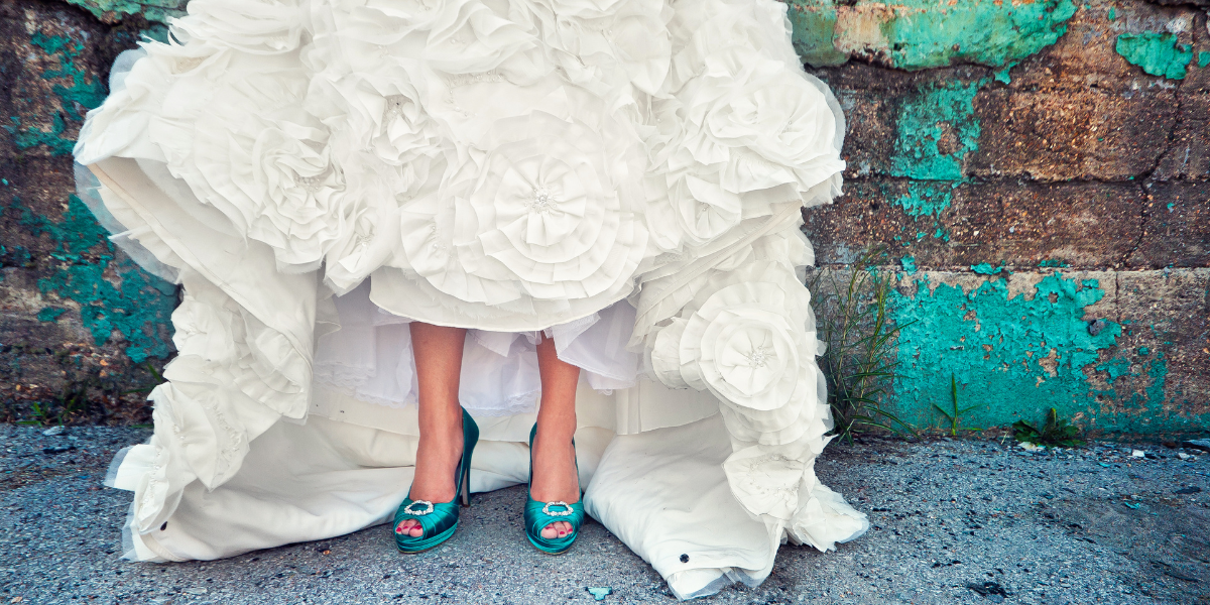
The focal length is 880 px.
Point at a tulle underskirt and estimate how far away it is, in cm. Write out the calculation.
Pixel: (484, 357)
Endpoints: (315, 357), (636, 357)
Apparent span = 636 − 315 = 321 px
Physical span ≈ 54.9 cm
Distance from the camera = focal length × physical span / apparent span = 880 × 54.9 / 321 = 150.5 cm
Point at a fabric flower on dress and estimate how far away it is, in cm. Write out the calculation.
Pixel: (530, 218)
Endpoints: (404, 247), (631, 194)
Apparent span = √((631 − 404)² + (247 − 194)²) = 233 px
Physical span ≈ 32.0 cm
Distance from the camera = focal length × physical span / apparent span = 880 × 32.0 / 233 = 120.9 cm
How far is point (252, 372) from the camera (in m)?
1.271
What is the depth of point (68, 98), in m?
1.685
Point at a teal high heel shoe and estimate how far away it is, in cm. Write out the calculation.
Pixel: (440, 510)
Endpoints: (409, 553), (478, 426)
Apparent span = √((478 − 409)² + (553 − 426)²) = 145 px
Physical span ≈ 22.9 cm
Distance from the camera = focal length × physical span / apparent span = 880 × 22.9 / 145 = 139.0 cm
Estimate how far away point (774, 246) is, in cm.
130.5
